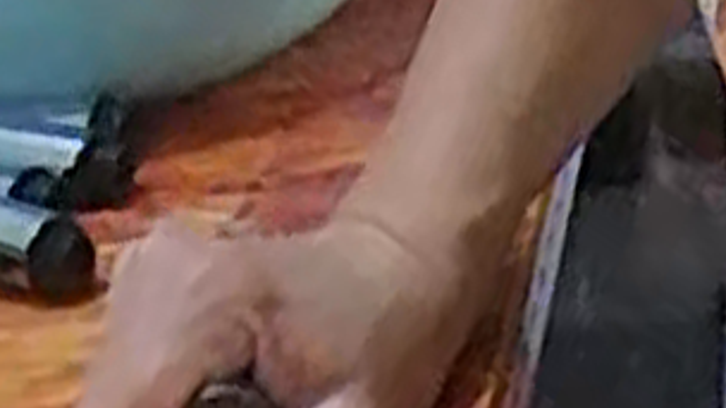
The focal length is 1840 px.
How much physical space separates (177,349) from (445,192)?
9.6 cm

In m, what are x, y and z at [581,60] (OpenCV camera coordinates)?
(0.060, -0.039, 0.514)

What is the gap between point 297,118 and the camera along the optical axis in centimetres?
67.6

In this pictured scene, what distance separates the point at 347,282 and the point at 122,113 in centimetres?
21.9

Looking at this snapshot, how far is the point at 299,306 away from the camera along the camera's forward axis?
0.445 meters

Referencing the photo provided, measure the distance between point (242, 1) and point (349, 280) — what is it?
0.259m

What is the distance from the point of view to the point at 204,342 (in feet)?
1.415

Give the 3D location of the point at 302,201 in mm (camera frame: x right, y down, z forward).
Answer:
(-20, -1, 617)

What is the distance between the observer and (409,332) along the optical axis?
468 millimetres

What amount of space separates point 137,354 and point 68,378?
0.355 ft

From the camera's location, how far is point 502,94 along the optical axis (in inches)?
19.87

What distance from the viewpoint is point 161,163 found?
0.651 metres

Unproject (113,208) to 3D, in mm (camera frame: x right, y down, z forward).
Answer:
(-86, 2, 628)

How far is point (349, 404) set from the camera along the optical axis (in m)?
0.446

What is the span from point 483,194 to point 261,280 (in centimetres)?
8.2

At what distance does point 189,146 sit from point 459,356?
0.202 metres

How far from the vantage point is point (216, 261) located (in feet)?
1.446

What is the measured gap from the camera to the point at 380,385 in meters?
0.453
